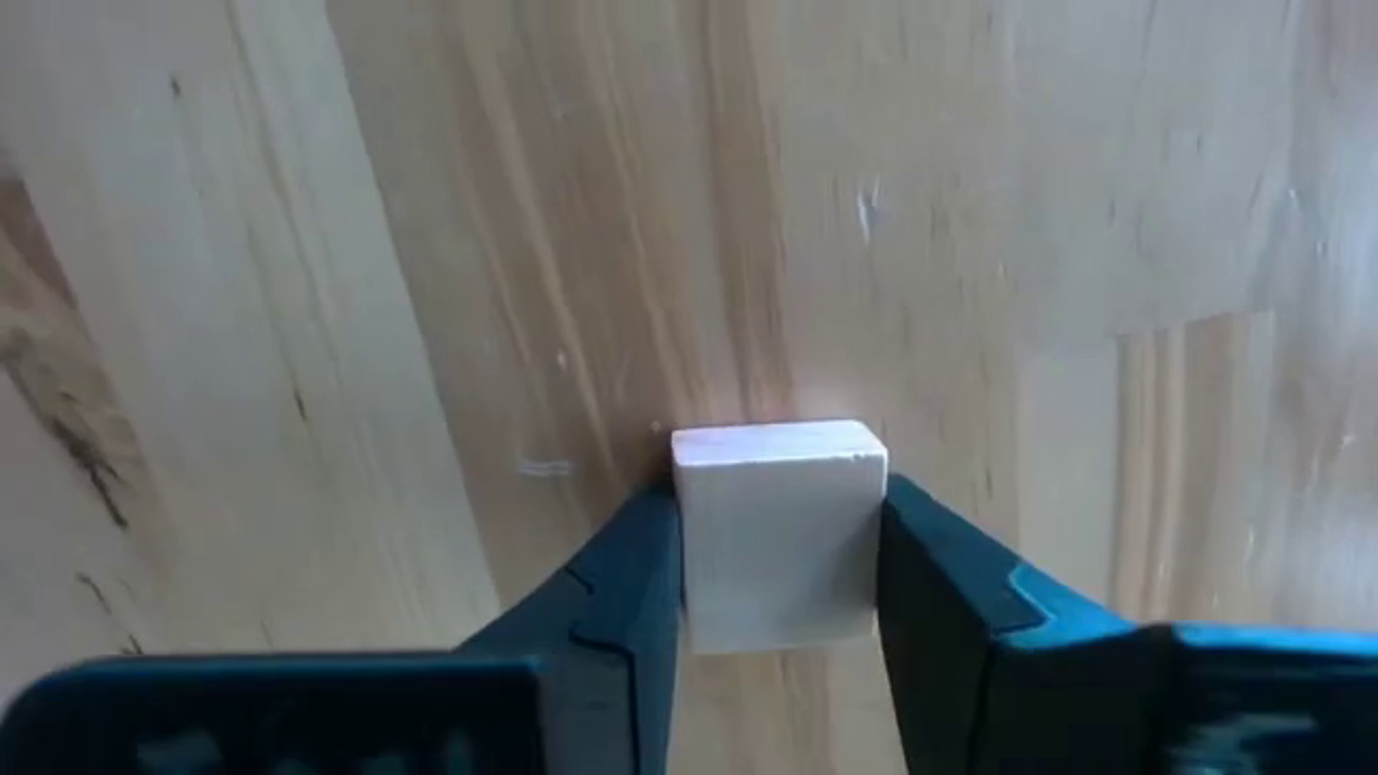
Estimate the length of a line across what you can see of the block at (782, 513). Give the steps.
Real size ≈ 3.2 cm
Opposite edges: (777, 425), (791, 647)
Size in the image = √((791 − 777)² + (647 − 425)²) = 222 px
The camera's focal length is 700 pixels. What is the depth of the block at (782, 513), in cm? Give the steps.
Distance from the camera = focal length × real size ÷ size in the image = 700 × 3.2 ÷ 222 = 10.1 cm
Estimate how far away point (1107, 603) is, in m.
0.12
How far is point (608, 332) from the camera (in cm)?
9.9
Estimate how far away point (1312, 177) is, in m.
0.10
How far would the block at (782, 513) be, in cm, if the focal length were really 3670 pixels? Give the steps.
Distance from the camera = focal length × real size ÷ size in the image = 3670 × 3.2 ÷ 222 = 52.9 cm
